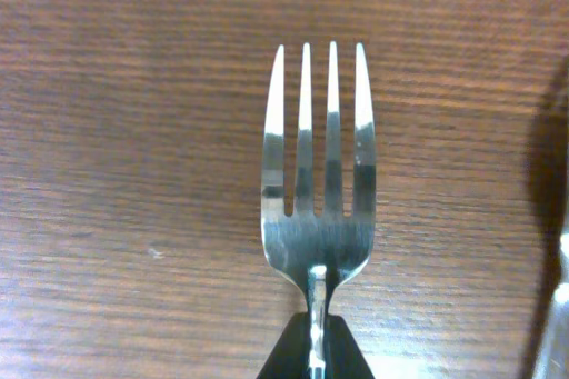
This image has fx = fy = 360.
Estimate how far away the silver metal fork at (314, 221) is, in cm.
9.3
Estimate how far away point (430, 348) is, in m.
0.123
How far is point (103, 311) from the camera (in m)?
0.119
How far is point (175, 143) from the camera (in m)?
0.112
